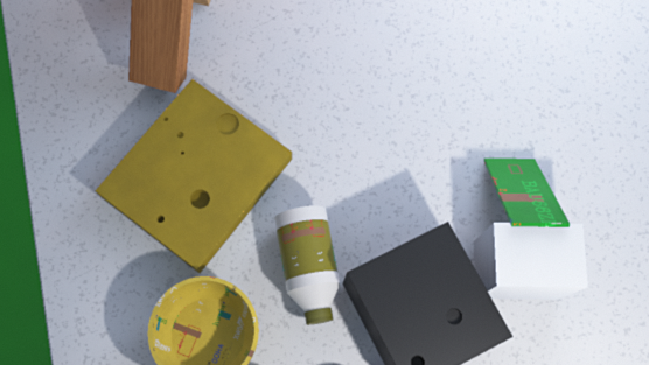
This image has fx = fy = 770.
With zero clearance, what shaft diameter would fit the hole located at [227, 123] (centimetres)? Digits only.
2.6
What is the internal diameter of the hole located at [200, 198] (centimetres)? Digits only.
2.2
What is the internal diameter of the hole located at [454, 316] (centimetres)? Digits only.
1.7
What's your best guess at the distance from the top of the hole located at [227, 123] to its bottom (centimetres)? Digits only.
0.4
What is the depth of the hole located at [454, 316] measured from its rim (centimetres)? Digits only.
0.6
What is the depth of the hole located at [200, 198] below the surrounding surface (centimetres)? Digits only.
1.2
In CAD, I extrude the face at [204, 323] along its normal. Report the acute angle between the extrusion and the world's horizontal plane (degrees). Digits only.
90
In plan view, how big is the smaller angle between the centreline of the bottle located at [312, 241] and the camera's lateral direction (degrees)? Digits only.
79
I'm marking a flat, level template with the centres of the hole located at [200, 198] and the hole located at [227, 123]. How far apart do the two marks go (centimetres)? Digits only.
9.3
